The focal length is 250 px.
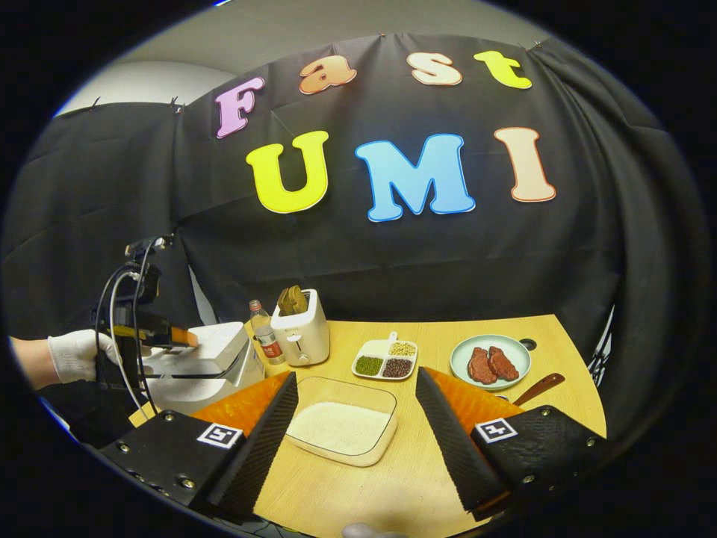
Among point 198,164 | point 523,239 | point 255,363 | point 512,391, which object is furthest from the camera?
point 198,164

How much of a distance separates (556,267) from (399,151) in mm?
692

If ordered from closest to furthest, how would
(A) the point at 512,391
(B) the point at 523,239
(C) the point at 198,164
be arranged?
(A) the point at 512,391 < (B) the point at 523,239 < (C) the point at 198,164

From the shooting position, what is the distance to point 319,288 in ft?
2.880

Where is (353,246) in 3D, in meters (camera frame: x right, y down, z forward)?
(-0.016, -0.084, 0.802)

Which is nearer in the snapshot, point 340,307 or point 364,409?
point 364,409

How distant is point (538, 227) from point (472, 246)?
0.253 m

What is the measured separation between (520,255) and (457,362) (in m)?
0.455

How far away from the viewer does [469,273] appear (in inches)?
28.74

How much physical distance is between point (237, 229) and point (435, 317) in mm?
846

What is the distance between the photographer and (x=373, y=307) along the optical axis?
2.800 feet

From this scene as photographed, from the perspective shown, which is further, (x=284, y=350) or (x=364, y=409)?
(x=284, y=350)

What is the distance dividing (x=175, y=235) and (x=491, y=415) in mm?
1240

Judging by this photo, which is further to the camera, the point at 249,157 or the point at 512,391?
the point at 249,157

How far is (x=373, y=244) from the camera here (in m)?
0.784

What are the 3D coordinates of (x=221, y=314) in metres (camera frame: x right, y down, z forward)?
(-0.642, 0.238, 0.981)

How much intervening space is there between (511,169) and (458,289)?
495 millimetres

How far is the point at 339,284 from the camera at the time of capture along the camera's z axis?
2.807ft

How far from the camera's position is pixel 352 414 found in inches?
15.85

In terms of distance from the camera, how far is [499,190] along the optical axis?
2.064ft

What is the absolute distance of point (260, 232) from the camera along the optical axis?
85.4 cm

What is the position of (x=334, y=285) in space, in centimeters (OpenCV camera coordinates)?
(-8.7, 6.9, 86.2)

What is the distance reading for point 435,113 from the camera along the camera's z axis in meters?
0.602
